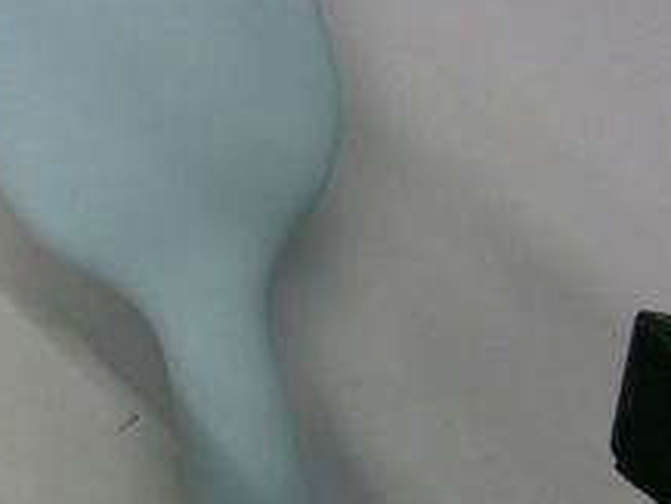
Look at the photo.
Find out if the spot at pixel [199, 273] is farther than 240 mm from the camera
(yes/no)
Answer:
no
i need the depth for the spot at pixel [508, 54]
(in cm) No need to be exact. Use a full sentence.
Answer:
The spot at pixel [508, 54] has a depth from the camera of 18 cm.
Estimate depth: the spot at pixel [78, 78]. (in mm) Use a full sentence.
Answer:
Looking through the camera, the spot at pixel [78, 78] is about 122 mm away.
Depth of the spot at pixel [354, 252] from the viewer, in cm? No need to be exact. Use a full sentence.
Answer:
The distance from the camera to the spot at pixel [354, 252] is 16 cm.
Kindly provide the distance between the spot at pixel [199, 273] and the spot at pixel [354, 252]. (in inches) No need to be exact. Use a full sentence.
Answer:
Going straight from the spot at pixel [199, 273] to the spot at pixel [354, 252] covers 2 in.
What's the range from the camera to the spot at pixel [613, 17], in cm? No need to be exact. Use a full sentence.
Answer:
The spot at pixel [613, 17] has a depth from the camera of 19 cm.
